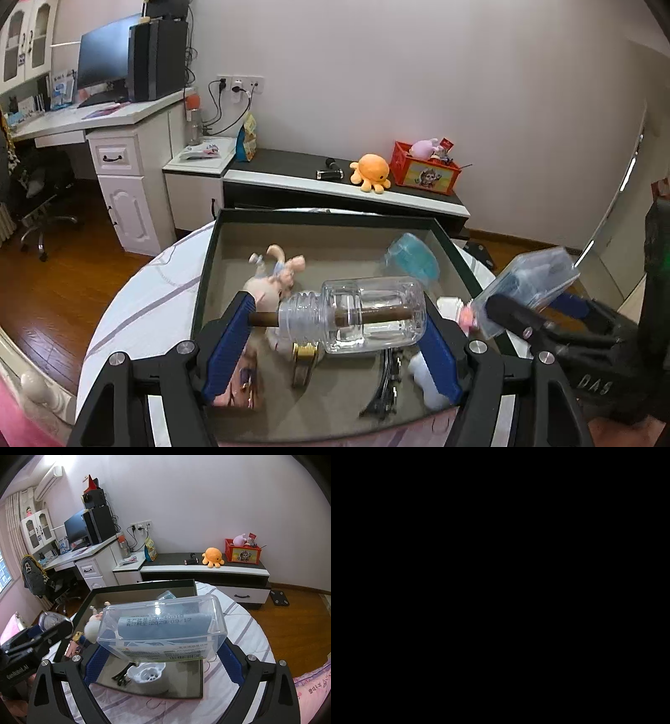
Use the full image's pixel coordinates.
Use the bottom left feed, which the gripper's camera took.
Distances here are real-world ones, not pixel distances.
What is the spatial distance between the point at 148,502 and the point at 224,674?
1374mm

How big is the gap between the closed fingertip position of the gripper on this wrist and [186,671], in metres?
0.106

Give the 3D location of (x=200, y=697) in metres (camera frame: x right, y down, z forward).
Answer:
(0.043, 0.114, 0.108)

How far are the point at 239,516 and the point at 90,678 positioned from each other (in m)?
1.383

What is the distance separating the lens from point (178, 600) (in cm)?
8.6

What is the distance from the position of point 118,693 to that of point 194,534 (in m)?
1.305

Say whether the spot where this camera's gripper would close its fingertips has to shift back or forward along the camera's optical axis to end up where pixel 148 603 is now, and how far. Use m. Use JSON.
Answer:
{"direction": "back", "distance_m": 0.040}

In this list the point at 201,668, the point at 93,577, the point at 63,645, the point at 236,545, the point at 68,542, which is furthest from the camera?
the point at 68,542

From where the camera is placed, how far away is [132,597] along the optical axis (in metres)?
0.323

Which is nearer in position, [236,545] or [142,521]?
[236,545]

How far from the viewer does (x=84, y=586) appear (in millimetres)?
1977

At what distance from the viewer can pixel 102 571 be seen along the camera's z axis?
106.1 cm

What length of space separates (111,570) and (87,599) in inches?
38.53

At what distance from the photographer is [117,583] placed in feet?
4.254

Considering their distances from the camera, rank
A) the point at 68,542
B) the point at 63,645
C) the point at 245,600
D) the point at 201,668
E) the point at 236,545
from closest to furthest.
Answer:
the point at 201,668 → the point at 63,645 → the point at 236,545 → the point at 245,600 → the point at 68,542

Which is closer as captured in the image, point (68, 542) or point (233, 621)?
point (233, 621)

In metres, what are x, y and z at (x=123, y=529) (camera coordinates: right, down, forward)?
(-0.450, -0.764, 1.249)

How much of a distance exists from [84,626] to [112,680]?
163 millimetres

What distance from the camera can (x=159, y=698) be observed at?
0.372ft

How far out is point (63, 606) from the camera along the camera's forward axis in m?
1.616

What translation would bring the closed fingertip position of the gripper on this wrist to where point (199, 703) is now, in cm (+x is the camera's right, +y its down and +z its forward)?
(5.4, 12.3, 0.7)

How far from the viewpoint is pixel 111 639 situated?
8.1cm

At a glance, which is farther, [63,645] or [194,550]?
[194,550]

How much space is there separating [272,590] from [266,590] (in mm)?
472

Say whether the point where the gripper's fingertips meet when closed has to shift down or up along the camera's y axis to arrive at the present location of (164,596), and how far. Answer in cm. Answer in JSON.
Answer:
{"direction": "up", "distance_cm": 3.7}

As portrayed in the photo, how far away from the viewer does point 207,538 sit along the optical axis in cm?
112.0

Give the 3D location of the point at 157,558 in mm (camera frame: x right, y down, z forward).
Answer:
(-54, -400, 1274)
